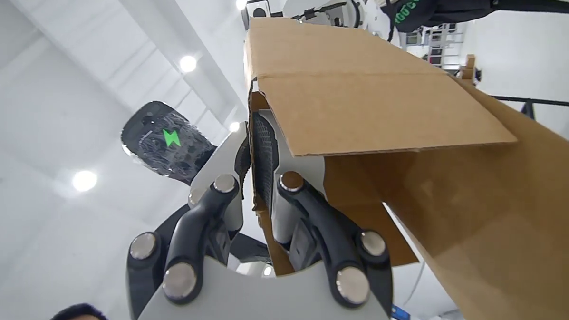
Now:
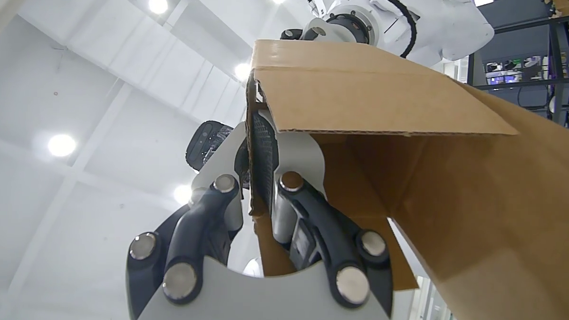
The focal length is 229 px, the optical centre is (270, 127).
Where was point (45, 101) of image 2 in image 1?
out of view
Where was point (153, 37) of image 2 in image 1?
out of view
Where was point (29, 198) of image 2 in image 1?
out of view
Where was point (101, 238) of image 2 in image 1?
out of view
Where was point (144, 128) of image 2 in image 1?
[52, 95]
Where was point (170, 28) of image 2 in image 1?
out of view
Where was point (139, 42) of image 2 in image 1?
out of view
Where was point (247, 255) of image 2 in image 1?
hidden
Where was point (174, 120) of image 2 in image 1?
[93, 94]
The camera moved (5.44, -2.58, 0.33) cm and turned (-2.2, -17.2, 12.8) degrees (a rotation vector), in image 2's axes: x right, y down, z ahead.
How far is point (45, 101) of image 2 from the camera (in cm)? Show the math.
Same point in image 1: out of view, so can't triangulate
Depth by eye ≈ 230.3 cm
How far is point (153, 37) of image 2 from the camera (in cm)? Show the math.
Same point in image 1: out of view, so can't triangulate
Depth by eye ≈ 275.1 cm
